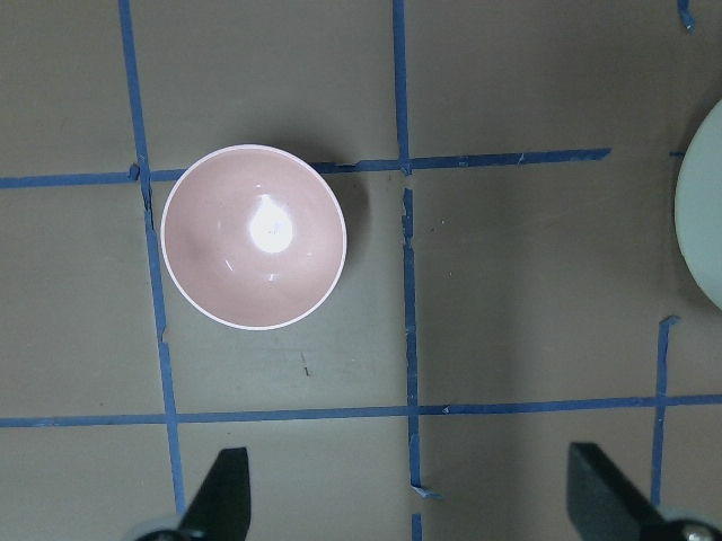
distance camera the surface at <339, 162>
The surface at <339, 162> appears at a camera distance of 47.4 cm.
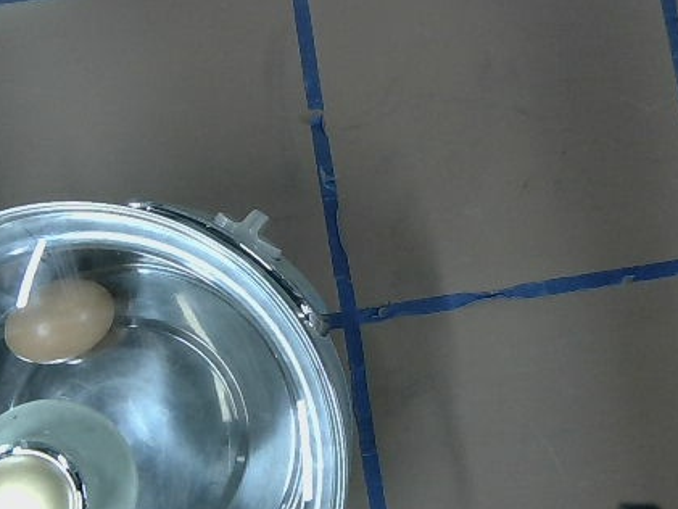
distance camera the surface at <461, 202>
The surface at <461, 202> appears at a camera distance of 46.9 cm.
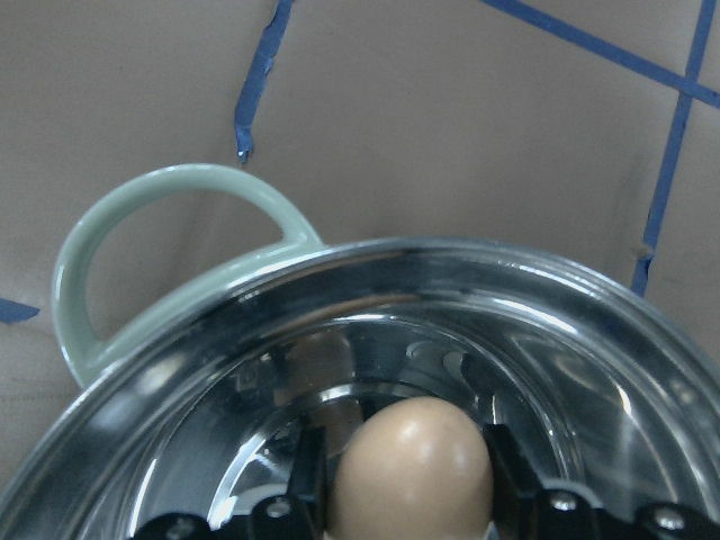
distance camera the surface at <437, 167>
The surface at <437, 167> appears at a camera distance of 28.0 cm.
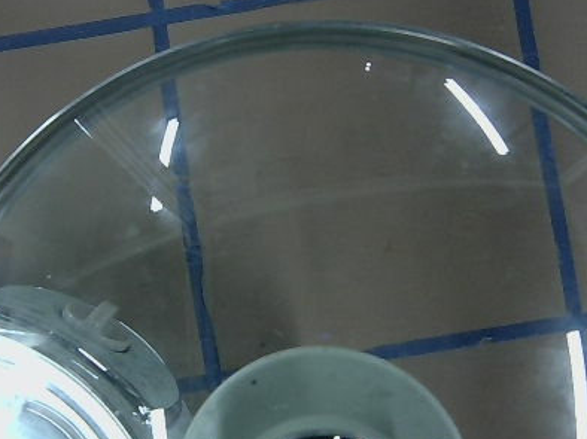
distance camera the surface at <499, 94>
The surface at <499, 94> appears at a camera distance of 19.8 cm.
